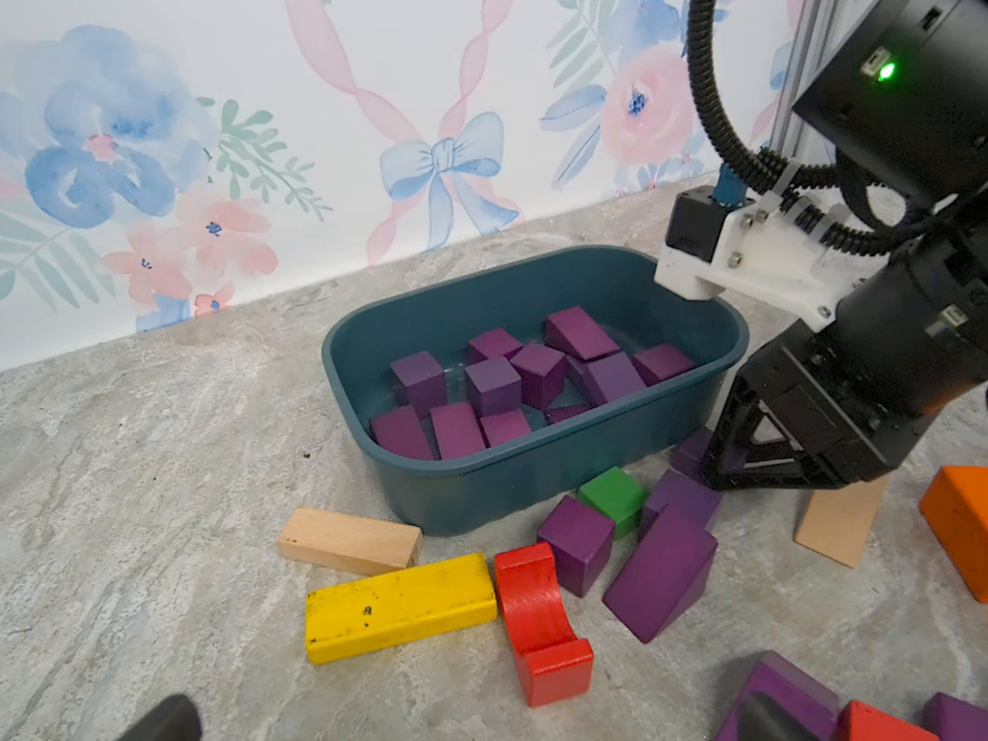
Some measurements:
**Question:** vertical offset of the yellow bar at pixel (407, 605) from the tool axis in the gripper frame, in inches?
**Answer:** It's 4.5 in down in the gripper's frame.

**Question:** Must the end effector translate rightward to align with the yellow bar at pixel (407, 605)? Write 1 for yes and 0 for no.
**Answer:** 0

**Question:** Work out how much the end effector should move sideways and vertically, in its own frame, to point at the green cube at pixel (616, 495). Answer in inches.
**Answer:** It's 3.2 in right and 3.8 in down in the gripper's frame.

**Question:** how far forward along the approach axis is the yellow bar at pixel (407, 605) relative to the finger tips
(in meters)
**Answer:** That'd be 0.131 m.

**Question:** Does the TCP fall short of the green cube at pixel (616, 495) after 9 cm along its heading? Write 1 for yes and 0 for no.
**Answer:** 1

